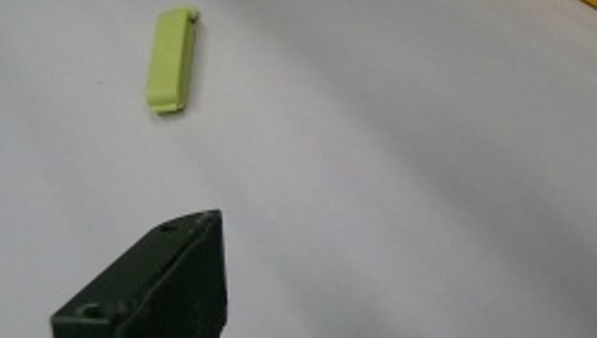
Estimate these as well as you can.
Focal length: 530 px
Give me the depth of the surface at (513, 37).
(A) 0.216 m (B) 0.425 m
A

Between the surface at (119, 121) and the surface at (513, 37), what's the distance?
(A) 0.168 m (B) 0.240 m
A

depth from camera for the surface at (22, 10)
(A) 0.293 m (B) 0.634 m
A

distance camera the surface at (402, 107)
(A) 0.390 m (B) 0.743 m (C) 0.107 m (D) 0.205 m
D

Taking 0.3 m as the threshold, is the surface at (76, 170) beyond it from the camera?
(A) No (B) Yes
A

